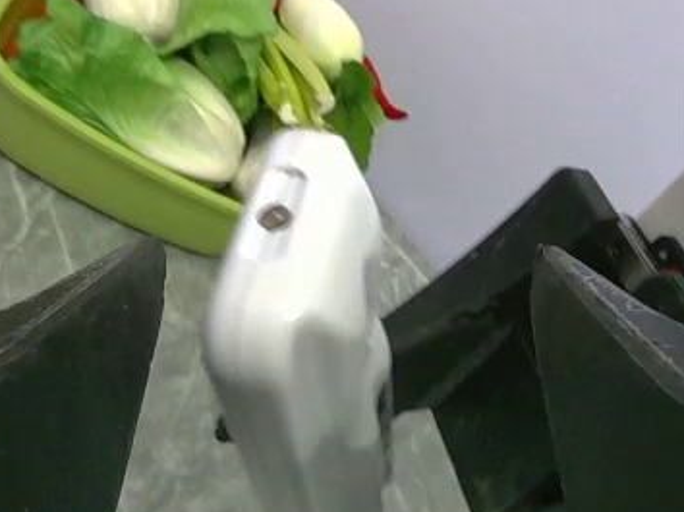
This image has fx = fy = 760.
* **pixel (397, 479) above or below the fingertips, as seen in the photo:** below
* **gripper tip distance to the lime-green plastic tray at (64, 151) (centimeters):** 42.2
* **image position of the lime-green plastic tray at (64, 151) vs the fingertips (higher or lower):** higher
